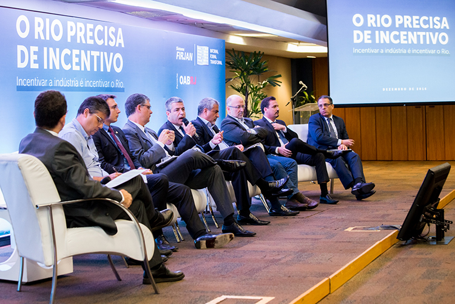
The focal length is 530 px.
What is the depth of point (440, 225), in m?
4.07
